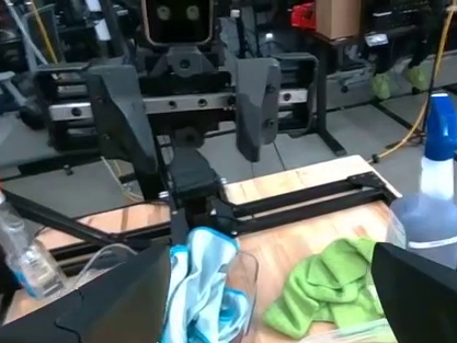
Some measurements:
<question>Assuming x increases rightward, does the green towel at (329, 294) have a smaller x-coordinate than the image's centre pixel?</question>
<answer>No</answer>
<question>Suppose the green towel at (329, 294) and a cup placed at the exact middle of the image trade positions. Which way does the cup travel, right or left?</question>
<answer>Right</answer>
